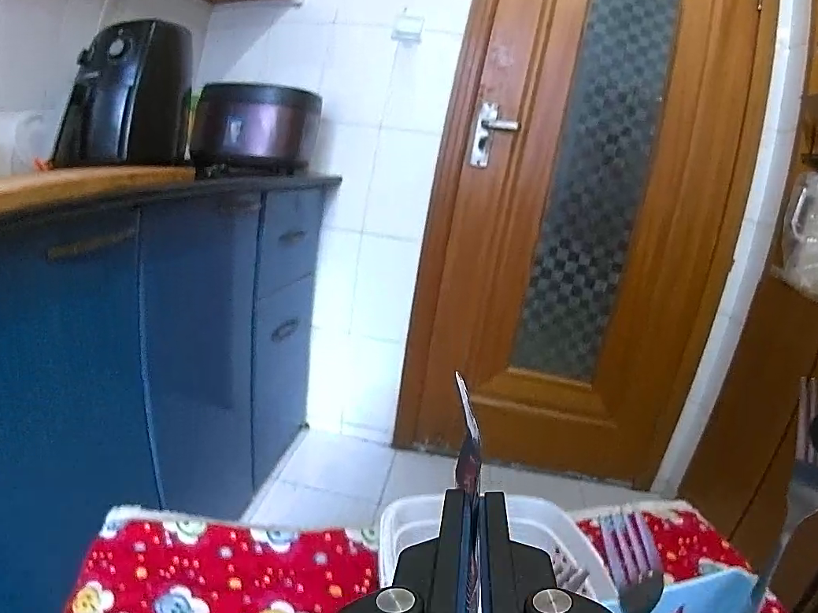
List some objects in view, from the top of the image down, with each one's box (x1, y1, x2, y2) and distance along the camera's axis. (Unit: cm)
- black air fryer: [52, 20, 192, 168], 53.9 cm
- rice cooker: [189, 83, 322, 172], 86.5 cm
- white plastic basket: [379, 495, 616, 600], 32.5 cm

